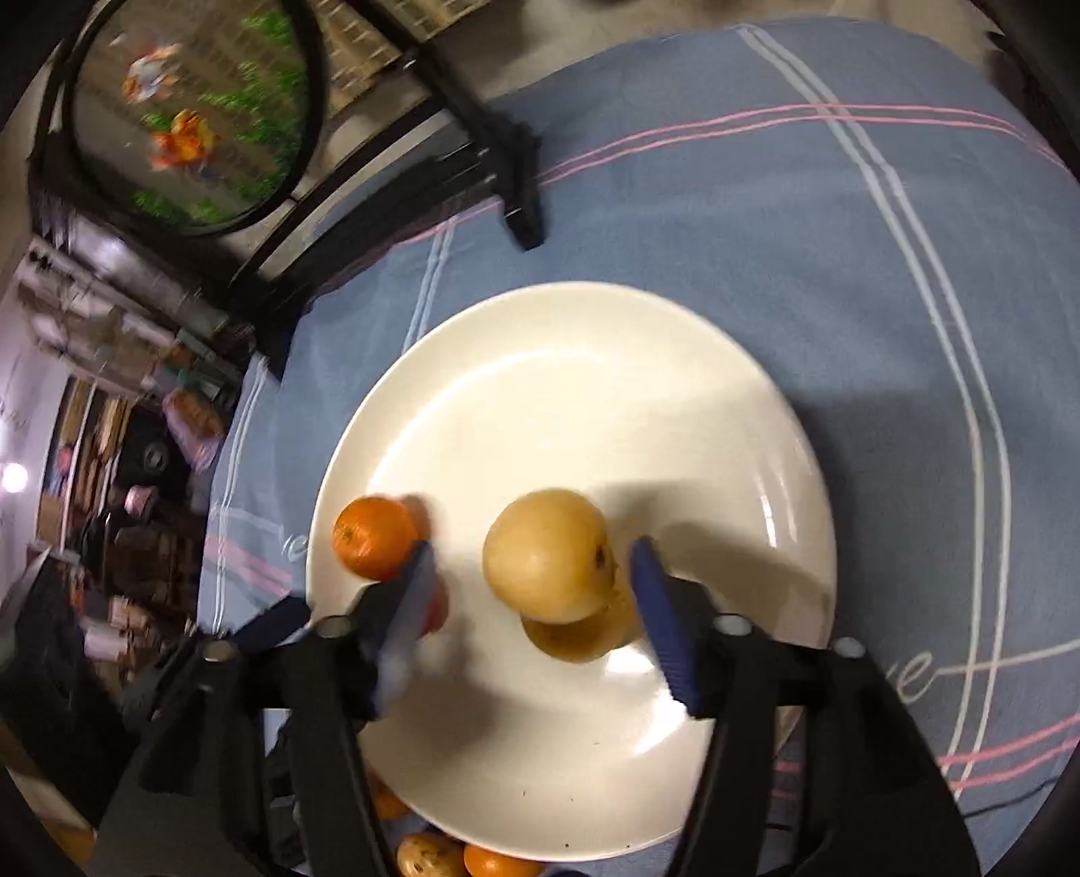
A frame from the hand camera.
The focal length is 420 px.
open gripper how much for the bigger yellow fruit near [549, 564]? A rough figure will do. 4cm.
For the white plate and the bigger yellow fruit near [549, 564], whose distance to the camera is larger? The white plate.
